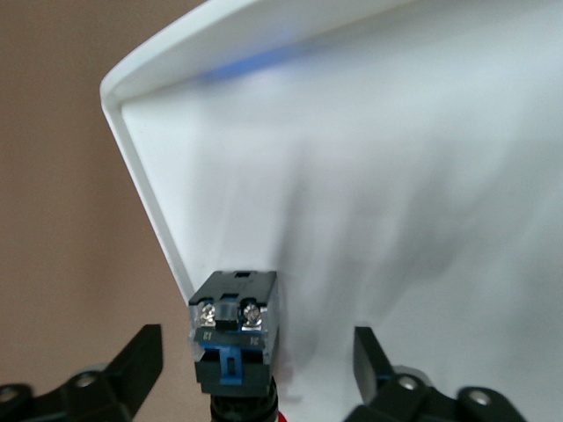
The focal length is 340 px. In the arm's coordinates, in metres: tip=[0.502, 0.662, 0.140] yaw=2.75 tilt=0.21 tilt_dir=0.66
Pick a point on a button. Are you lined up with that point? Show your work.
Button: pixel (236, 338)
Going straight down, the gripper lands at: (261, 336)
Gap right in the picture ≈ -0.005 m
Gap up in the picture ≈ 0.020 m
Picture right, in the arm's axes = (cos(yaw), sin(yaw)) = (cos(2.75), sin(2.75)) = (-0.924, 0.382)
Picture up, in the arm's axes = (-sin(yaw), cos(yaw)) = (-0.382, -0.924)
Move = gap right × picture right + gap up × picture up = -0.005 × (-0.924, 0.382) + 0.020 × (-0.382, -0.924) = (-0.003, -0.020) m
Goal = tip + move = (0.502, 0.662) + (-0.003, -0.020) = (0.499, 0.642) m
Distance to move = √((-0.003)² + (-0.020)²) = 0.02022 m
Lined up (within 0.02 m)? 0.02022 ≥ 0.02, so no
